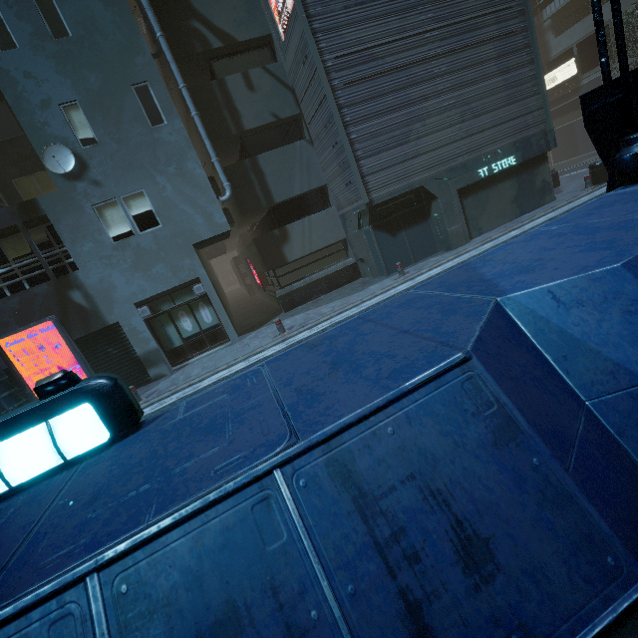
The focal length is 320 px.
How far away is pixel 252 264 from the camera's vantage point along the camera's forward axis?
59.0ft

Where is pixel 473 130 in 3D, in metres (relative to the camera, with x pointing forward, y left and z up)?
(12.55, -6.06, 7.43)

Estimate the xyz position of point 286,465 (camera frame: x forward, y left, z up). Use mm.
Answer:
(1188, 121, -544)

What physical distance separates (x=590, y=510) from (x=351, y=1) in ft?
48.2

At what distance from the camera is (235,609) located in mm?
1007

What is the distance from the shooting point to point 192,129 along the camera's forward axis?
62.3 feet

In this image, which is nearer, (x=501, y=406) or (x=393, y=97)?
(x=501, y=406)

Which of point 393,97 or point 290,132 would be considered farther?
point 290,132

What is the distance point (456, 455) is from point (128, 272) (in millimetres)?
12409

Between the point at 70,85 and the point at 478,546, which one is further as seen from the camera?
the point at 70,85

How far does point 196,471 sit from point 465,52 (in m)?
16.2

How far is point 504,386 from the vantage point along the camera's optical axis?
52.7 inches

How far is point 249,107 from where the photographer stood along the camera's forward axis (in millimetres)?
12875

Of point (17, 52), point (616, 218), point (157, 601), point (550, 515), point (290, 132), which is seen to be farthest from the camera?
point (290, 132)

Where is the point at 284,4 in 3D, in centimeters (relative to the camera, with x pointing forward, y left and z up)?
(2712, 292, 2674)

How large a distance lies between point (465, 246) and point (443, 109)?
5220 mm

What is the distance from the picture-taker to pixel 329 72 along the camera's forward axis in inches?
421

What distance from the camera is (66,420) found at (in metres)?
1.86

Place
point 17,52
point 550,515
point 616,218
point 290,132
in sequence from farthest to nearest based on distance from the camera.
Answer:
1. point 290,132
2. point 17,52
3. point 616,218
4. point 550,515

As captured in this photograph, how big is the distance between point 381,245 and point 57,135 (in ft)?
37.8

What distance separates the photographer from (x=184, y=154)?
1112cm

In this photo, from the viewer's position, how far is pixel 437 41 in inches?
458

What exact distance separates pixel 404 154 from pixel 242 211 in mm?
6728
